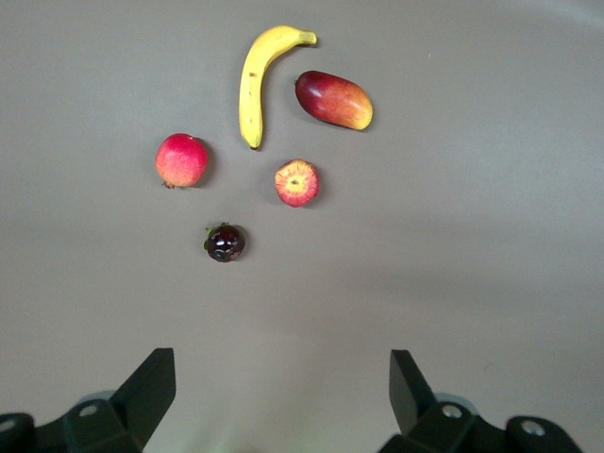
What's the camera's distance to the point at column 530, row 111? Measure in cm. 55.9 centimetres
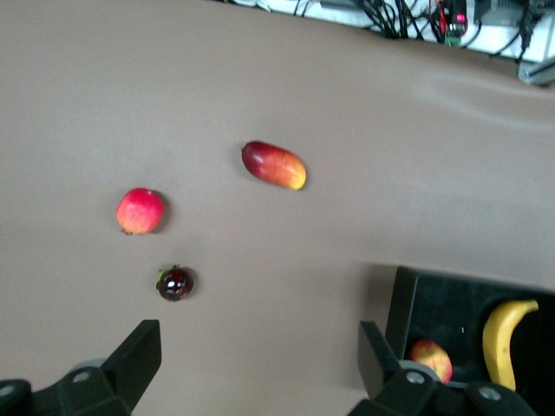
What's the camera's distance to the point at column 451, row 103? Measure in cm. 63.1 centimetres
